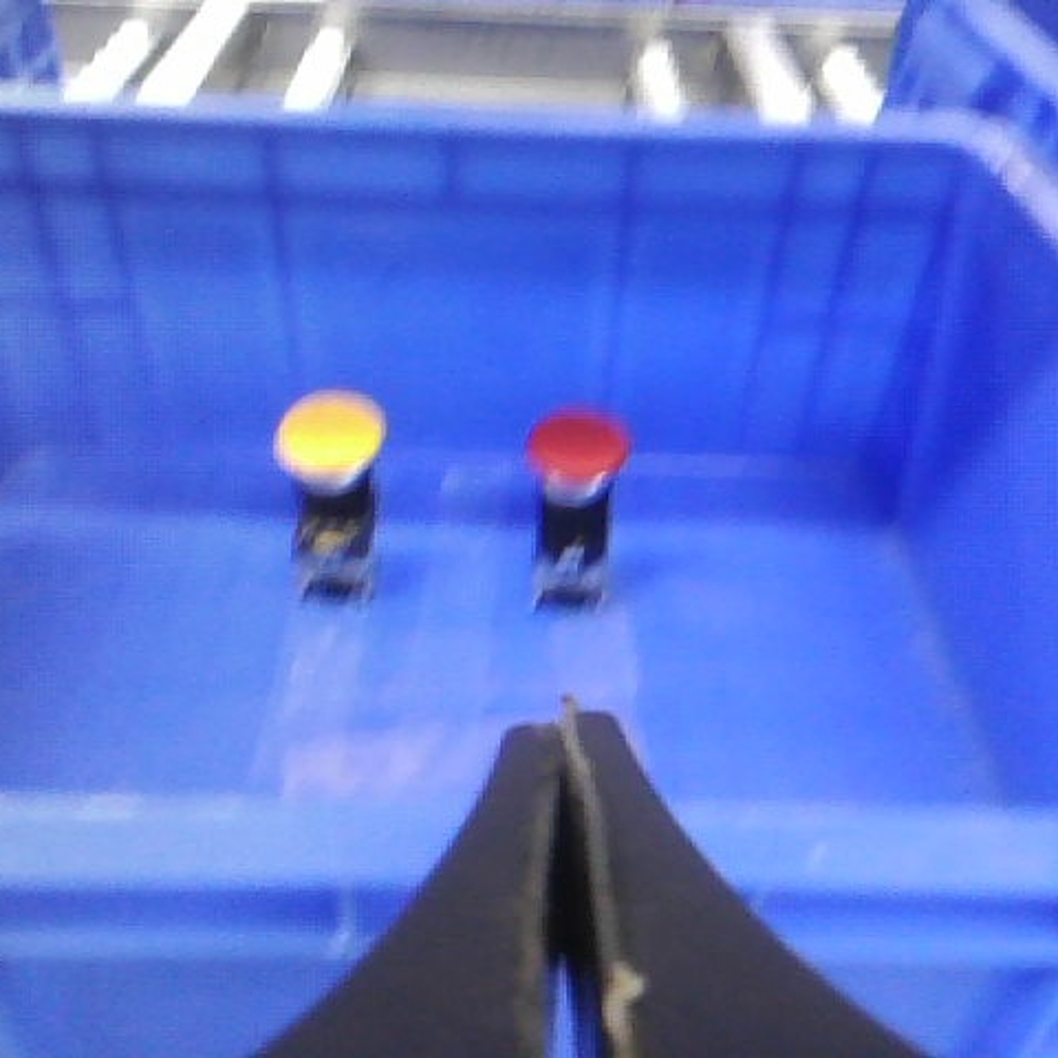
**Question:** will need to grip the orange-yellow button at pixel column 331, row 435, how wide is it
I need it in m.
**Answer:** About 0.039m

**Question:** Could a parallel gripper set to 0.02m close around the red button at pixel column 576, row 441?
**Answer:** Nope

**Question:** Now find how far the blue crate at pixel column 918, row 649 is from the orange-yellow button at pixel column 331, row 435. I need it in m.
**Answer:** About 0.245m

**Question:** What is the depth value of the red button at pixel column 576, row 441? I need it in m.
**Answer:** About 0.408m

